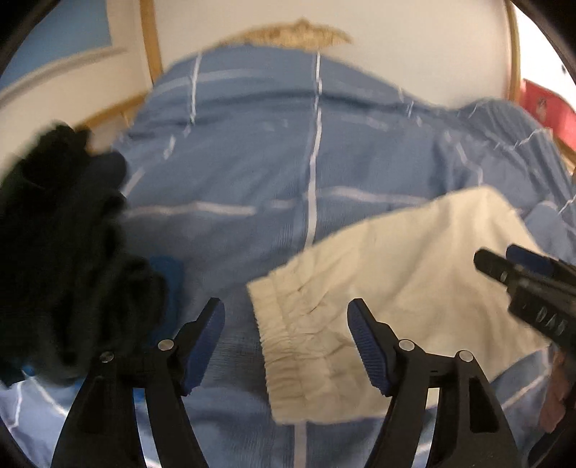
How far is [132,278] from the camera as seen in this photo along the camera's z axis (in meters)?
0.11

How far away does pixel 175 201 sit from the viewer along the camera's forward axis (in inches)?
10.63

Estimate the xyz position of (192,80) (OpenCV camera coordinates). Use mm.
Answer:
(-253, -446, 441)

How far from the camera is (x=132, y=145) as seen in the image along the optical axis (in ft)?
1.45

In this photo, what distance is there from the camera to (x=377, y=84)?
1.791 ft

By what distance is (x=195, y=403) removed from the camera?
120 mm

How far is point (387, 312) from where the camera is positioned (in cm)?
13.8

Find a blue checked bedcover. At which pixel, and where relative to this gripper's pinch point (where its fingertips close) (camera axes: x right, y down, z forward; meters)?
(252,162), offset (-0.048, -0.154, 0.172)

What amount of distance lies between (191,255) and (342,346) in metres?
0.17

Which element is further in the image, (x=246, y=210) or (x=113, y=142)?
(x=113, y=142)

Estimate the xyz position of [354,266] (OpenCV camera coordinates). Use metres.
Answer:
(0.057, 0.018, 0.175)

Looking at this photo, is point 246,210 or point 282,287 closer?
point 282,287

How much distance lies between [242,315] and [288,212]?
4.71 inches

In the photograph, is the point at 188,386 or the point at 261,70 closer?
the point at 188,386

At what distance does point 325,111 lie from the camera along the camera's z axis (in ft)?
1.55

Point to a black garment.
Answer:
[61,252]

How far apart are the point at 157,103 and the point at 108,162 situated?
0.55 m

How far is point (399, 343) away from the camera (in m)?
0.07

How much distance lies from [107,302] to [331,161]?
0.978 ft
